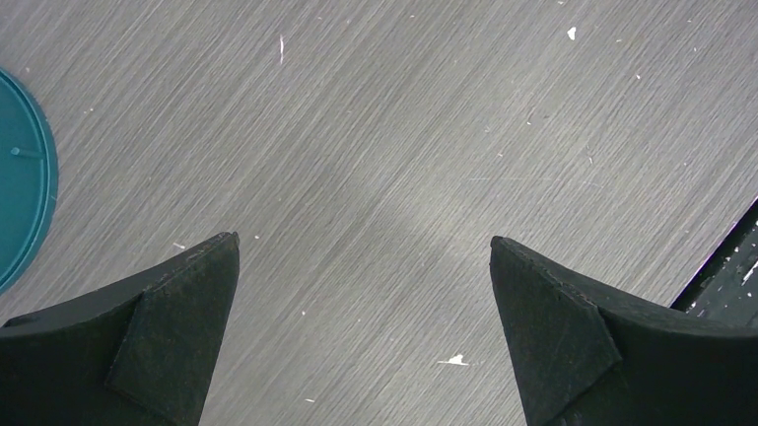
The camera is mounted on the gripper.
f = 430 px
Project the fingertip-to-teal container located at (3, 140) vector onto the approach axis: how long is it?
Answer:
6.8 inches from the fingertips.
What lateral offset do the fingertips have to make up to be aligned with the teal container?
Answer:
My estimate is 11.8 inches left.
